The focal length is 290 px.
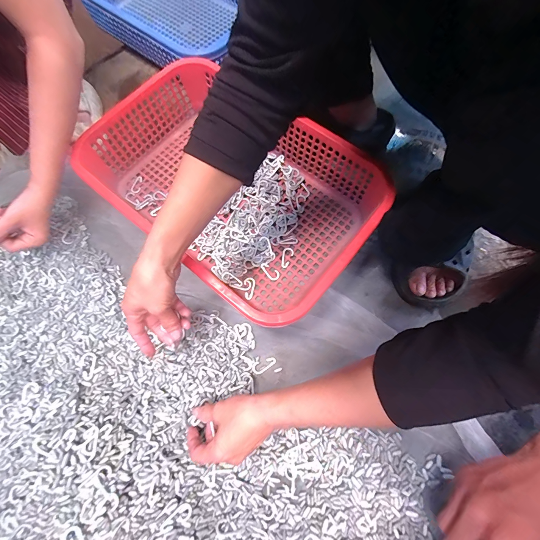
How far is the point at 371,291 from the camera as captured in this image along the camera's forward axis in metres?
0.467

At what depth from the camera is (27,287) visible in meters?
0.473

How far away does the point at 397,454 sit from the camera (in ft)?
1.275

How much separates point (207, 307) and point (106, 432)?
0.207 metres

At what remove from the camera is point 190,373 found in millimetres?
403

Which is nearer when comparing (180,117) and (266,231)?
(266,231)

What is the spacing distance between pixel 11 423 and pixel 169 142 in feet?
1.690

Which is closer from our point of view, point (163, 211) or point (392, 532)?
point (163, 211)

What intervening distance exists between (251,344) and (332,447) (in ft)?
0.584

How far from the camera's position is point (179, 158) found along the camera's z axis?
57.1 centimetres

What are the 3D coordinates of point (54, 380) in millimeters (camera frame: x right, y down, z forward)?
(-297, 151, 397)

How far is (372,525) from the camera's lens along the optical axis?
35.7 cm

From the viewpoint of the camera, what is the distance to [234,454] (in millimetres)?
315

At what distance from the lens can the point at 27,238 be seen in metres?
0.426

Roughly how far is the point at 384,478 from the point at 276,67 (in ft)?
1.573

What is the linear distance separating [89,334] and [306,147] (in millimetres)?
455

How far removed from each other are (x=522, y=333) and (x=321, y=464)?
12.75 inches

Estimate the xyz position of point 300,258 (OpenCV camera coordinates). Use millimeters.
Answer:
(51, -20, 493)

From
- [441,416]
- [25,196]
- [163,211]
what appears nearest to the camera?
[441,416]

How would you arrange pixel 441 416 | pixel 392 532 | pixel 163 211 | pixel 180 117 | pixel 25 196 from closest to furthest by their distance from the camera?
pixel 441 416, pixel 163 211, pixel 392 532, pixel 25 196, pixel 180 117

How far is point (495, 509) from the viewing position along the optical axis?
24.8cm

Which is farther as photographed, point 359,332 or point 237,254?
point 237,254

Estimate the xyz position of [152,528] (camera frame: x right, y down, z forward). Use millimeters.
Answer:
(-134, 296, 329)
